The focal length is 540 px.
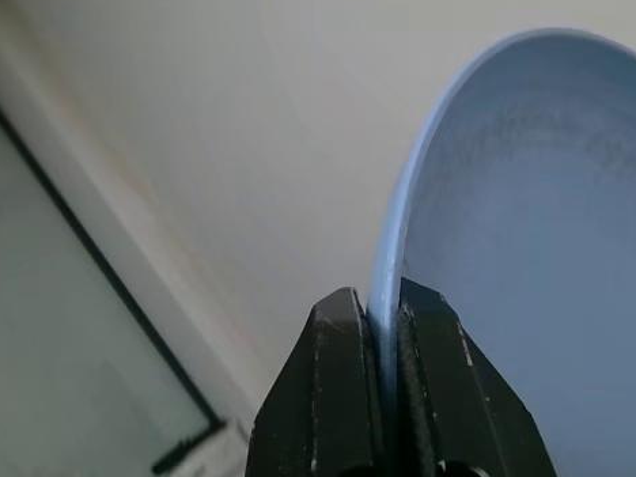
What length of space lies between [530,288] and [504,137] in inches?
1.57

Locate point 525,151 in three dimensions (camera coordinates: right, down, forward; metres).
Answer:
(0.056, -0.023, 0.145)

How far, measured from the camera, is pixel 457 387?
0.066m

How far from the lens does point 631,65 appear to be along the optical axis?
0.537 feet

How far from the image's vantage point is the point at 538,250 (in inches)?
5.68

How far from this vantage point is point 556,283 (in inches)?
5.73

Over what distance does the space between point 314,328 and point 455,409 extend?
2.1 centimetres

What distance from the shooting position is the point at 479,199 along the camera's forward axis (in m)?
0.134

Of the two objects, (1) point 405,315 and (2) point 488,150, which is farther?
(2) point 488,150

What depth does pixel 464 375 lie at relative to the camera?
0.222ft

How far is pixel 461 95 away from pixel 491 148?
0.024 meters

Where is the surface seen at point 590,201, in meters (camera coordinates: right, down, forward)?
(0.082, -0.011, 0.162)

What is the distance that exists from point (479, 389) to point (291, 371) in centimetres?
2.4

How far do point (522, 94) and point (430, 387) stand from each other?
10.2 centimetres

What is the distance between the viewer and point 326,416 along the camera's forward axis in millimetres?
64

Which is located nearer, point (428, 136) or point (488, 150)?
point (428, 136)

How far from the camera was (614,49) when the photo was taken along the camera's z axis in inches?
6.21

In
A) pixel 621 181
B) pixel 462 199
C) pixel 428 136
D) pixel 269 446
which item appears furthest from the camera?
pixel 621 181

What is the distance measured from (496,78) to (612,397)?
93 mm

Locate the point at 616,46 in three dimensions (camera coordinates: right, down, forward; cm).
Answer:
(8.6, -5.5, 15.8)

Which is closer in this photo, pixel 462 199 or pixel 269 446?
pixel 269 446

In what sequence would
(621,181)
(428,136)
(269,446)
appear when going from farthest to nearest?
1. (621,181)
2. (428,136)
3. (269,446)

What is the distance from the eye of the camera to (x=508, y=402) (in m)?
0.065
